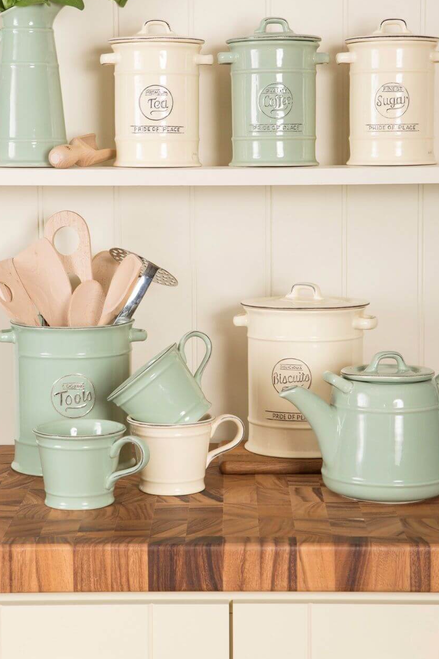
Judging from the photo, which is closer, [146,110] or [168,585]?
[168,585]

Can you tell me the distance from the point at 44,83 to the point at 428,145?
1.90ft

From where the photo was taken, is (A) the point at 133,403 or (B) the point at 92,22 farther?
(B) the point at 92,22

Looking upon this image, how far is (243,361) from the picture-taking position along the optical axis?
1527 mm

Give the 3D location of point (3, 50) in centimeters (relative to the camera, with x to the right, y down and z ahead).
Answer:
(-32, -42, 133)

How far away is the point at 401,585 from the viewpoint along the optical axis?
1024 millimetres

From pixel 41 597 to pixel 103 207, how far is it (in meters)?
0.68

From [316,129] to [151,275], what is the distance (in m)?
0.39

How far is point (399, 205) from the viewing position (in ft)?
4.91

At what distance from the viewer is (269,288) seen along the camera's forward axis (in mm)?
1517

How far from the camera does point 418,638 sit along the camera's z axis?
103 cm

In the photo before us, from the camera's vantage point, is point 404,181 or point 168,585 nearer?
point 168,585

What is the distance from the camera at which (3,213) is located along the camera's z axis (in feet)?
4.88

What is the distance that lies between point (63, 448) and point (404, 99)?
2.27 feet

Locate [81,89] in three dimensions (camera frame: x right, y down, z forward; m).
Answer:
(-0.22, -0.39, 1.46)

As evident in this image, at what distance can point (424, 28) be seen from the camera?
145cm

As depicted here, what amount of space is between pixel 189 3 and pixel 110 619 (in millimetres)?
952

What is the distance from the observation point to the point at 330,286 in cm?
151

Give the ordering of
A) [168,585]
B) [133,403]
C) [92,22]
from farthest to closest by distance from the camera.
[92,22]
[133,403]
[168,585]

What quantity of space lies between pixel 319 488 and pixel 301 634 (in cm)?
25

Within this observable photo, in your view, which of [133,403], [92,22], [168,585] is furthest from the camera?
[92,22]

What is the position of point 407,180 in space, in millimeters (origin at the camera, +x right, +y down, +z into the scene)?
(273, -217, 1310)

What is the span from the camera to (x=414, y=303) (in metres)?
1.52
